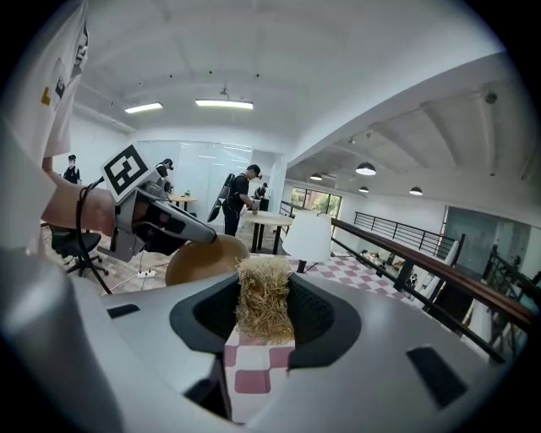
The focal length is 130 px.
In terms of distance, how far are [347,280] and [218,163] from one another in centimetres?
380.5

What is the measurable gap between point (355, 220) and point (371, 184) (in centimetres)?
237.7

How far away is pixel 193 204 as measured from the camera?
349.6 centimetres

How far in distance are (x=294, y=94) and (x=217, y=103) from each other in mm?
1661

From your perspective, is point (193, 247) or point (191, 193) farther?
point (191, 193)

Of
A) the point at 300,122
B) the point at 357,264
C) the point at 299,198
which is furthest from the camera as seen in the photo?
the point at 299,198

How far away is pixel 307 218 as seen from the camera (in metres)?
0.481

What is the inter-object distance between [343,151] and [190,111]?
17.931 feet

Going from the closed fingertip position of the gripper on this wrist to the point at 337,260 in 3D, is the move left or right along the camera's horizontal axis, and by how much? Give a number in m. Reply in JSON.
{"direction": "right", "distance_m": 0.538}

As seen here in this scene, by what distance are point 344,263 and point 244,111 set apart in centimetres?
401.5

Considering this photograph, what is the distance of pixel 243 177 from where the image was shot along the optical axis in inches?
75.73

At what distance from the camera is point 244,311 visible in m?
0.085

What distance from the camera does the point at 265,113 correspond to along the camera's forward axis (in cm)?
306.3

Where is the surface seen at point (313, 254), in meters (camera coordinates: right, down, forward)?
(0.167, 0.156, 0.448)

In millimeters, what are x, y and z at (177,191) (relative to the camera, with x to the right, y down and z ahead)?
(-2709, -619, 3353)

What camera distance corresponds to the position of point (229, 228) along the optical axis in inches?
80.67

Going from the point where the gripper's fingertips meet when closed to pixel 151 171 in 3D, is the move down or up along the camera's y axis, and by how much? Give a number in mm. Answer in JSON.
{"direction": "up", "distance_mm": 108}

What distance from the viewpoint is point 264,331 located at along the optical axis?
0.082 m

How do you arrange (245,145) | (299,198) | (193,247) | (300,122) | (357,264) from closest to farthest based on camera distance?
1. (193,247)
2. (357,264)
3. (300,122)
4. (245,145)
5. (299,198)

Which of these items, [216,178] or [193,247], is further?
[216,178]

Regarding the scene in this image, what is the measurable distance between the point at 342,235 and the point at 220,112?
743.2 centimetres

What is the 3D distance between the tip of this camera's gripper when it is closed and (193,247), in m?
0.136

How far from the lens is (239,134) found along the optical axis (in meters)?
3.201

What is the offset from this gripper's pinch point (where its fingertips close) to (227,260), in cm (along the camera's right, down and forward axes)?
(-6.3, 3.1, 10.0)

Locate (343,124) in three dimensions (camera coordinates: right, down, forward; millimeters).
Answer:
(913, -1059, 1238)

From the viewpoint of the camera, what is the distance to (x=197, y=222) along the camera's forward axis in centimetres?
17.7
